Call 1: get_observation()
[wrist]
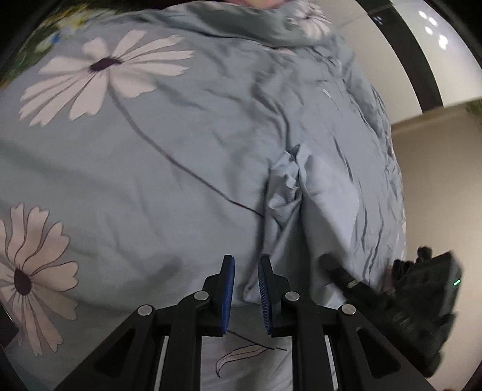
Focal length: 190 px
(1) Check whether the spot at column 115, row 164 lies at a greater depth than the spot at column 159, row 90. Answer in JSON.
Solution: {"result": false}
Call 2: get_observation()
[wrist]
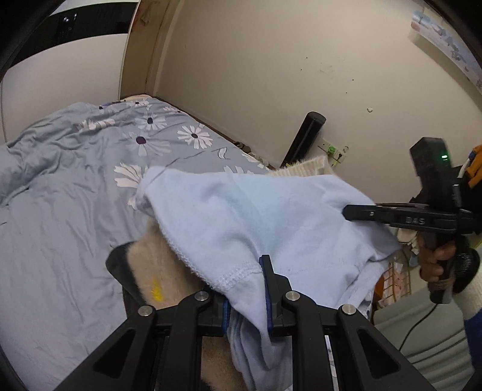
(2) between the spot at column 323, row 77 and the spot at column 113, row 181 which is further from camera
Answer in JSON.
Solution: {"result": "spot at column 323, row 77"}
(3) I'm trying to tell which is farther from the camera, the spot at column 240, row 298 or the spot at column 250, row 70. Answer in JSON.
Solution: {"result": "spot at column 250, row 70"}
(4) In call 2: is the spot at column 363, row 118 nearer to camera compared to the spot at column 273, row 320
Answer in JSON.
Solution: {"result": false}
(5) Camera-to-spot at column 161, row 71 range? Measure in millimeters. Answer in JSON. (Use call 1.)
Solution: {"result_mm": 171}
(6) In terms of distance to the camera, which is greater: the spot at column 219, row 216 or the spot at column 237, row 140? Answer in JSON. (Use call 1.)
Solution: {"result": "spot at column 237, row 140"}
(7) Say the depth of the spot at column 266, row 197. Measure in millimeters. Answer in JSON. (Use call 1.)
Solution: {"result_mm": 216}
